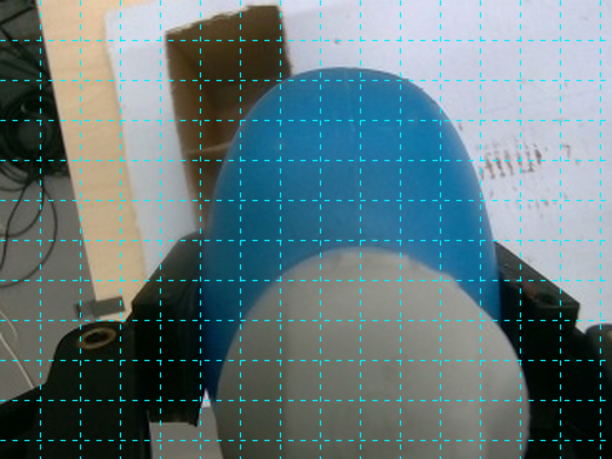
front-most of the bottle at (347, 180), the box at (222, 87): The bottle
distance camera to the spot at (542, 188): 49 cm
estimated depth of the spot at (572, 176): 49 cm
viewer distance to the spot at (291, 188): 7 cm
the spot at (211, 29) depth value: 35 cm
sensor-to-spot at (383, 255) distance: 6 cm
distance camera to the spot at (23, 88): 115 cm
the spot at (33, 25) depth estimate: 113 cm
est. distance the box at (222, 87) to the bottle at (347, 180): 46 cm
